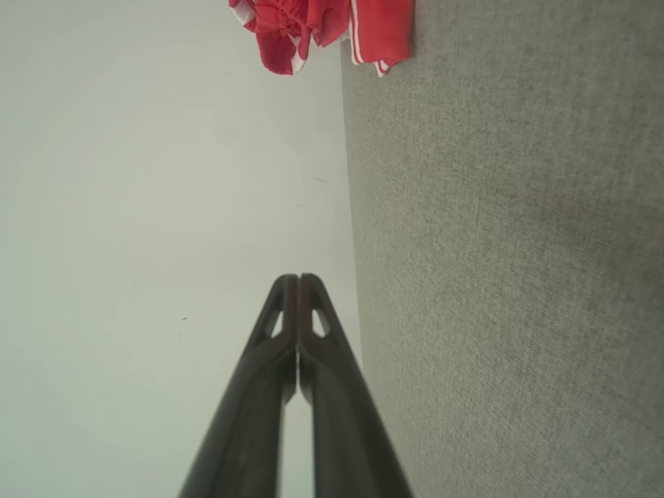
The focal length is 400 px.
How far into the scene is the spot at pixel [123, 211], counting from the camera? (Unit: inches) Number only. 19.9
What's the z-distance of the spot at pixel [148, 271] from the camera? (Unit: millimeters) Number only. 551
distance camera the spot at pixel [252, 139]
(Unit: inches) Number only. 19.5
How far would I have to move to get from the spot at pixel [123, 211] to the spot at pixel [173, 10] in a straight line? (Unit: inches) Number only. 9.9
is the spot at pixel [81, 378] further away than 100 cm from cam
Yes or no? No.
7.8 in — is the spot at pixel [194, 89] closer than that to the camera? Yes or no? No.
